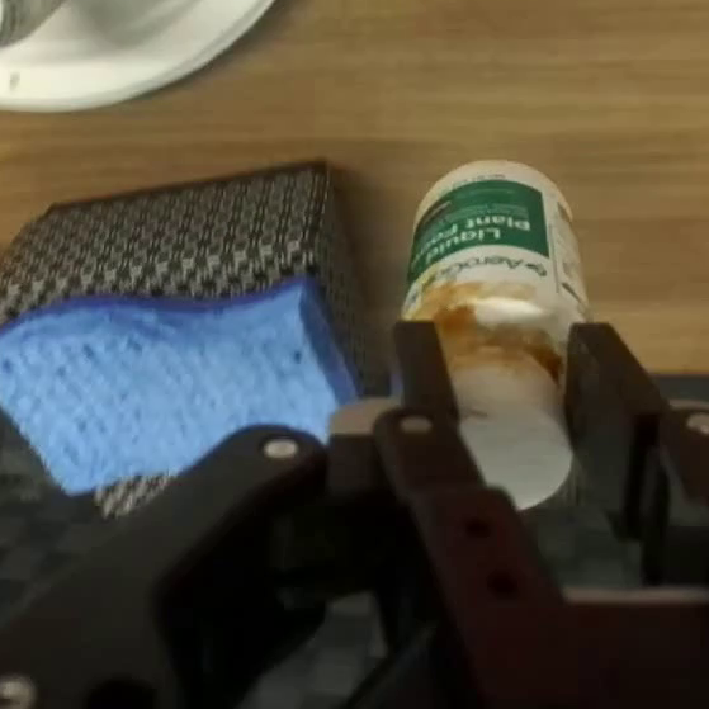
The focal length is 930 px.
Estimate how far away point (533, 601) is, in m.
0.086
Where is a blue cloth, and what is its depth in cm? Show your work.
Location: (128, 377)
Edges: (4, 410), (333, 341)
Size in the image = √((333 - 4)² + (410 - 341)²) = 336 px
True size ≈ 11.1 cm
Depth = focal length · true size / size in the image = 930 · 11.1 / 336 = 30.7 cm
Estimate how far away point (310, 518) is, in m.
0.117
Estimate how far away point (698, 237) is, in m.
0.337
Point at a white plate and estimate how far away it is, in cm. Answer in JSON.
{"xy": [140, 28], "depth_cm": 29.3}
